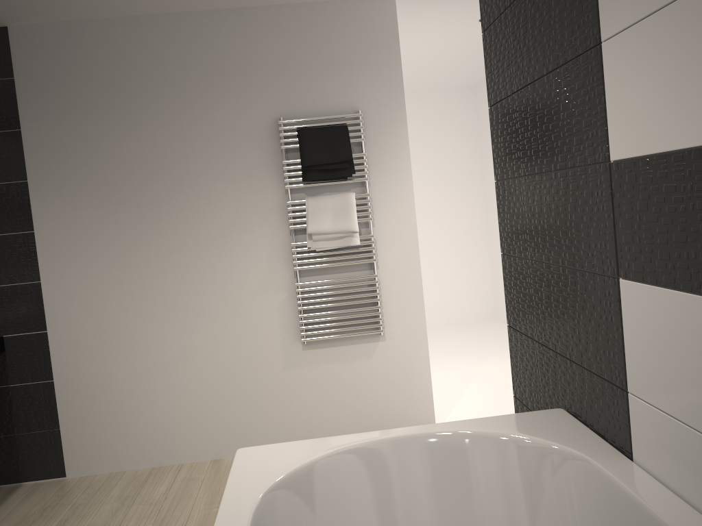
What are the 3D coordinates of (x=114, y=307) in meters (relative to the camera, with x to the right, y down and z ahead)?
(-1.33, 0.36, 3.41)

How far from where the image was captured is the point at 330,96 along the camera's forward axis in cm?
343

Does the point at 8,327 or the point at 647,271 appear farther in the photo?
the point at 8,327

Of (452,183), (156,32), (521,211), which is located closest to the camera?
(521,211)

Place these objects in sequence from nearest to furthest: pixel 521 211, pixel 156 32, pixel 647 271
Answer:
1. pixel 647 271
2. pixel 521 211
3. pixel 156 32

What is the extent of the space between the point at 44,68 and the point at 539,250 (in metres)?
2.83

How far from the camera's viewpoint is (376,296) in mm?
3489

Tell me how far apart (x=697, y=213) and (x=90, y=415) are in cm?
328

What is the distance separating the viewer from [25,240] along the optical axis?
3351mm

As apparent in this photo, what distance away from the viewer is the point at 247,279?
3452 mm

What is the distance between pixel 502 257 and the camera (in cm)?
234

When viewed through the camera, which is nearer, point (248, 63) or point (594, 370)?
point (594, 370)

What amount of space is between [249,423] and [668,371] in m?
2.65

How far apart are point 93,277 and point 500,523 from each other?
8.52ft

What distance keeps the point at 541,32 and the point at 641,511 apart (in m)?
1.27

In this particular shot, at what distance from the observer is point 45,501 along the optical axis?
3.17 metres

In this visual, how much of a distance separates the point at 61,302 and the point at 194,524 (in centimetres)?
145

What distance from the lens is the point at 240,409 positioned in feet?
11.4

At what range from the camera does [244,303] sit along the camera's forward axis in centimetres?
346

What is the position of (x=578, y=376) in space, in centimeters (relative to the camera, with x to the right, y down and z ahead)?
(66, 38, 175)

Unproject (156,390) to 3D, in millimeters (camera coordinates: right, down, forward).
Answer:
(-1102, 834, 3446)

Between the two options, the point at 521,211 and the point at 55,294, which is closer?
the point at 521,211

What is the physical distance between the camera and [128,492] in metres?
3.16
